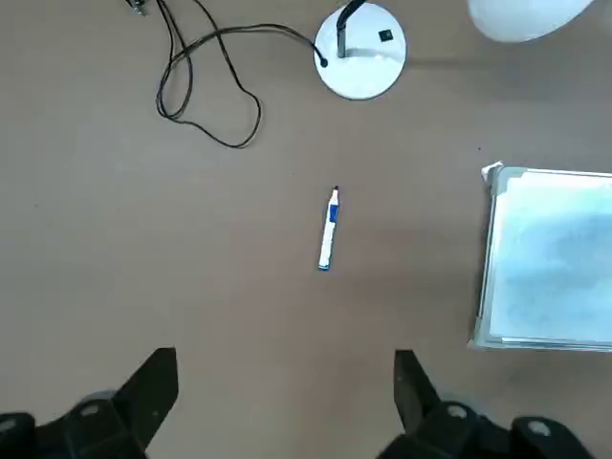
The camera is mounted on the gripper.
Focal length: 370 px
[request] camera to the point at (93, 158) distance pls
(Unit: mm) Number only.
[reply] 593
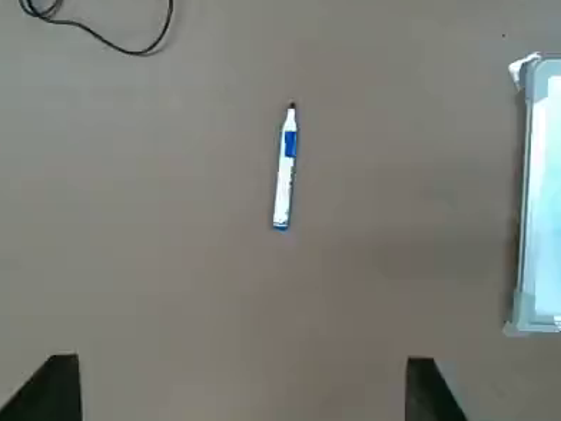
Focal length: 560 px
[request] camera to the point at (279, 278) distance pls
(Unit: mm) Number only.
[reply] 626
